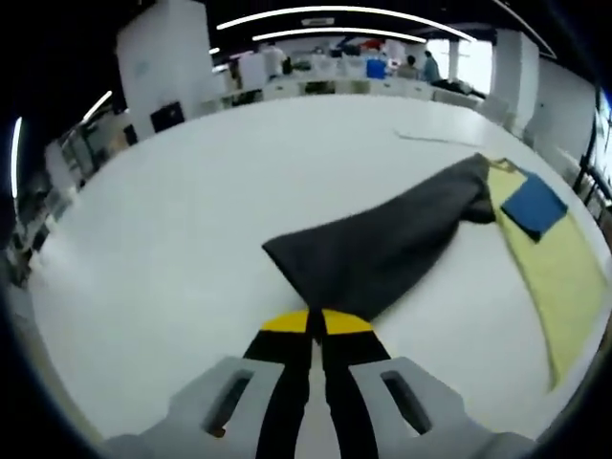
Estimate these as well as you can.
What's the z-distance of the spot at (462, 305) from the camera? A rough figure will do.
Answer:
About 13 cm from the camera.
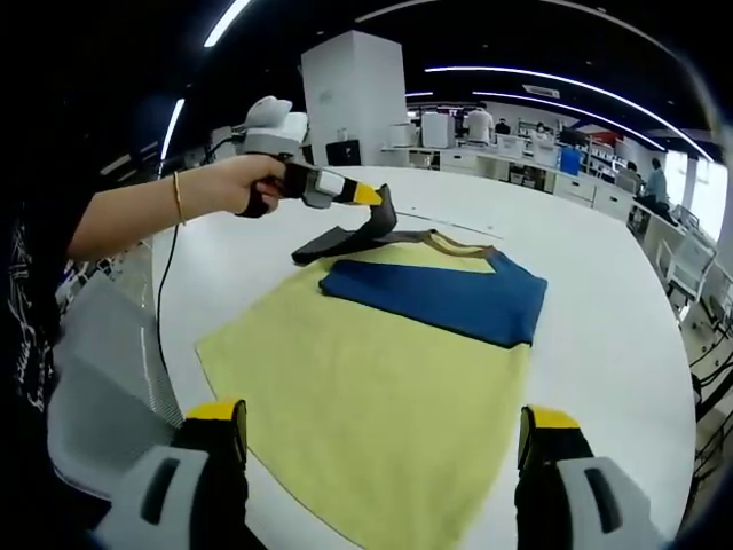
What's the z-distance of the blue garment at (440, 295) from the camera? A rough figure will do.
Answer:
About 30 cm from the camera.
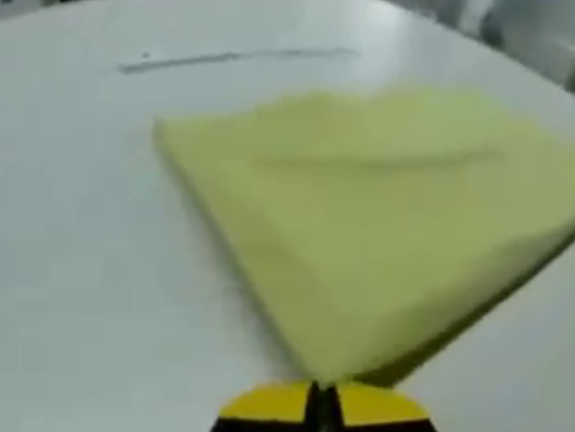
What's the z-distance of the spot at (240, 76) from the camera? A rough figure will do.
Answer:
About 35 cm from the camera.
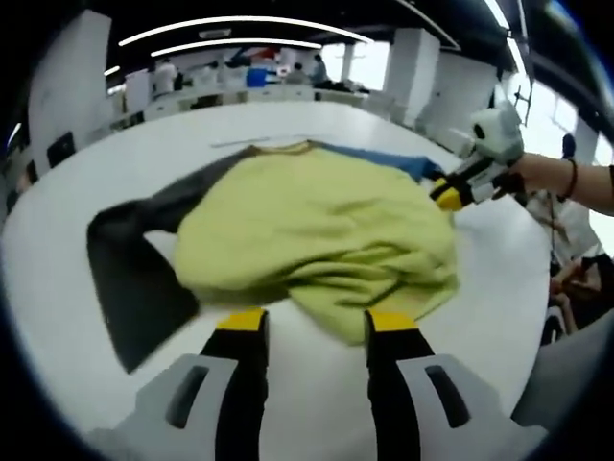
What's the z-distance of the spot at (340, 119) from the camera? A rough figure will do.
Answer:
About 64 cm from the camera.
